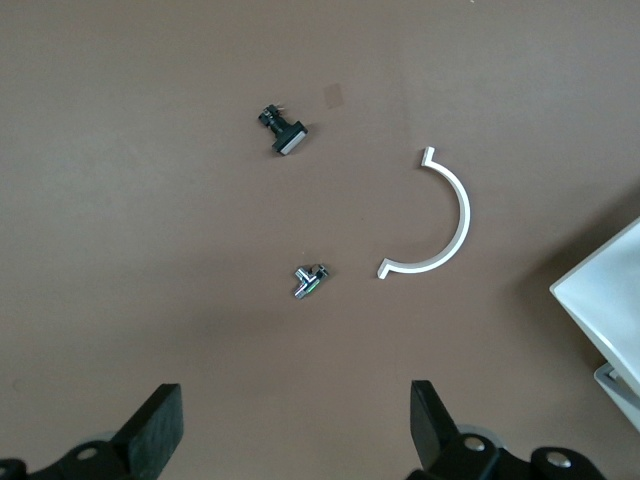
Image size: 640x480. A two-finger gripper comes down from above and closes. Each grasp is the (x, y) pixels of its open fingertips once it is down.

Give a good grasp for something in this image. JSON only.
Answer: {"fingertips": [[449, 230], [470, 237]]}

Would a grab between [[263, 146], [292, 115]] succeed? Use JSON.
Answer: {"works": true}

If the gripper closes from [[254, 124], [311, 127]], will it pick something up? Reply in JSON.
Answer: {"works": false, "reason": "slips"}

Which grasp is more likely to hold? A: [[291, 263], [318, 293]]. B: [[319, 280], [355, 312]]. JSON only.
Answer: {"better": "A", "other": "finger_hits_object"}

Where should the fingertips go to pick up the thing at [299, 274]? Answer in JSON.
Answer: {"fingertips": [[292, 264], [319, 290]]}

